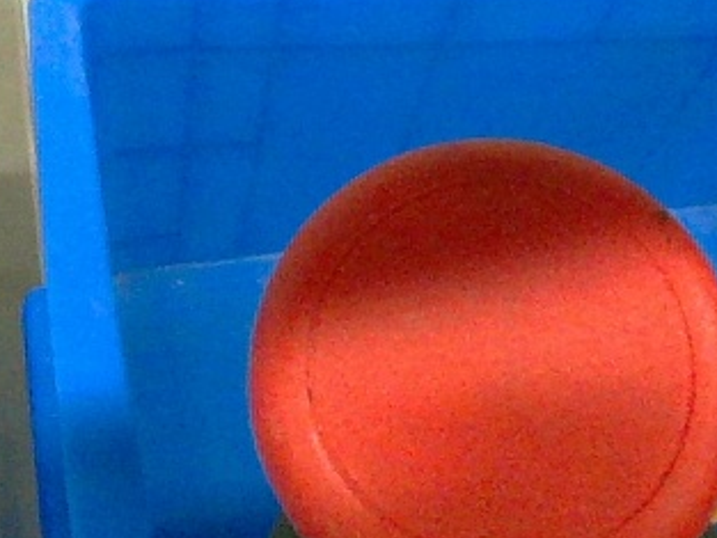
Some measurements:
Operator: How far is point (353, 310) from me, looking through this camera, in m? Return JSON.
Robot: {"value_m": 0.068}
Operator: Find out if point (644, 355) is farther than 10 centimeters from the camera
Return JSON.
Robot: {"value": false}
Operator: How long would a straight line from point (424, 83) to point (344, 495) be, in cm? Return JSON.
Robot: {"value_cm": 31.1}
